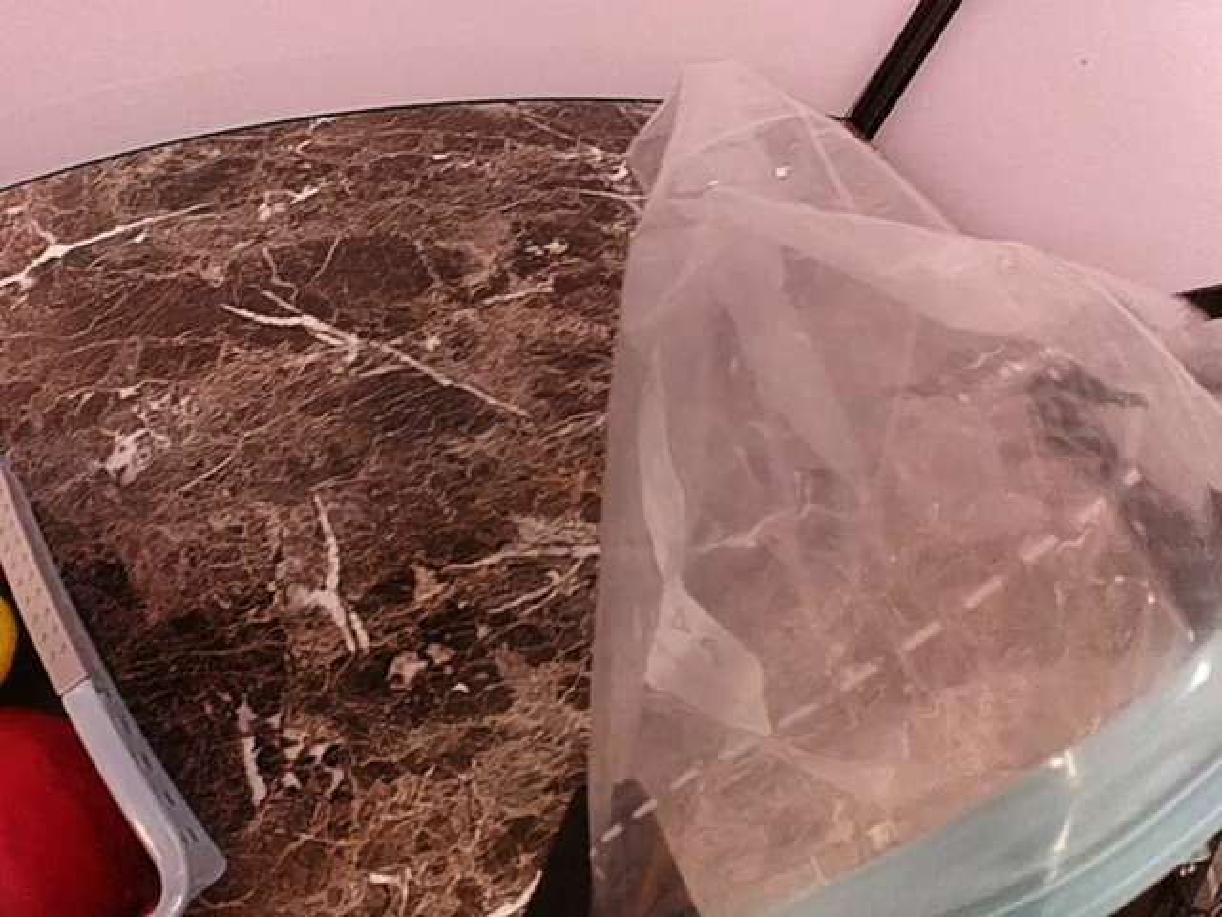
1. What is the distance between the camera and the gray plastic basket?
The gray plastic basket sits about 11.8 cm away.
